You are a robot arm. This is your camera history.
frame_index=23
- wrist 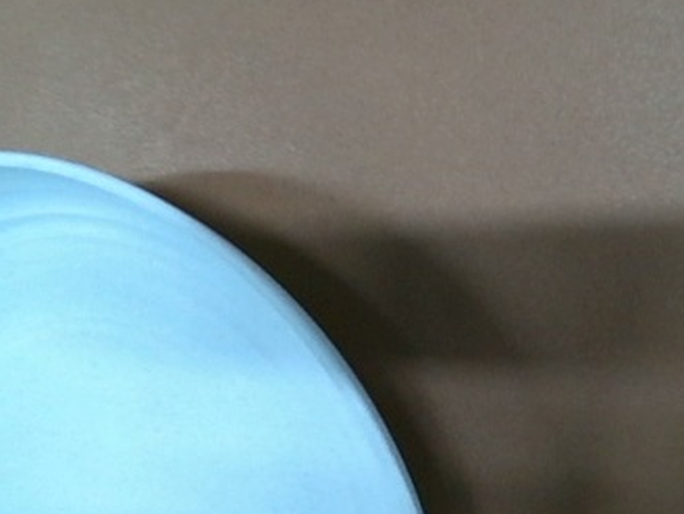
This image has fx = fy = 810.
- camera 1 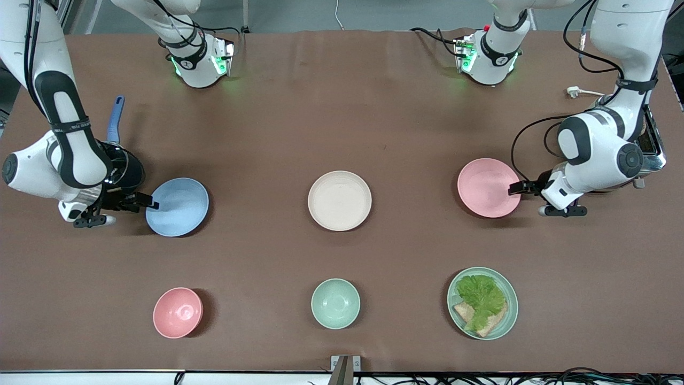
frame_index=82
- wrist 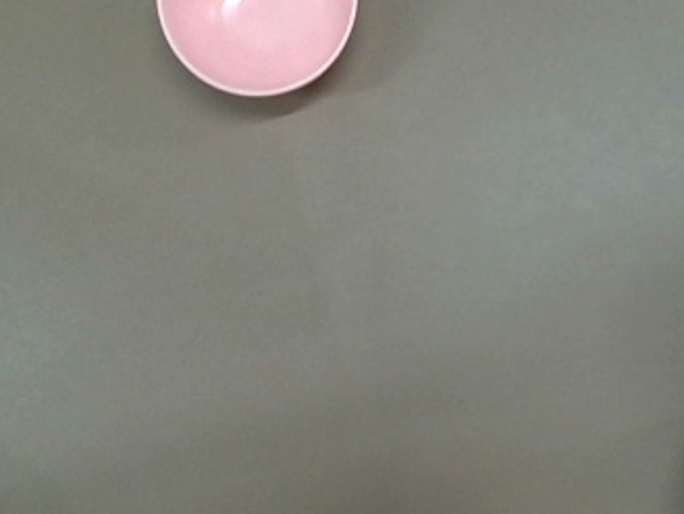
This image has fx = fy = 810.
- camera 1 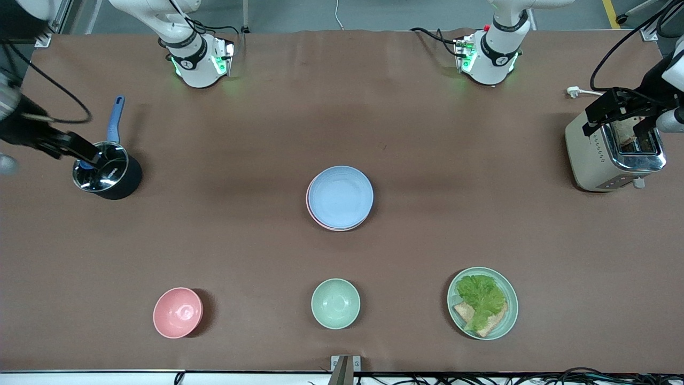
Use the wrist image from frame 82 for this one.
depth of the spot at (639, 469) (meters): 0.566
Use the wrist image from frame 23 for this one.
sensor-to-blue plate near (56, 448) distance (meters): 0.222
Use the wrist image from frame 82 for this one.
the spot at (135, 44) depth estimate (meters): 0.633
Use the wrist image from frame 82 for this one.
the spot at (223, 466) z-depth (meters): 0.618
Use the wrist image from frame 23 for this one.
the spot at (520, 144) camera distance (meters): 0.163
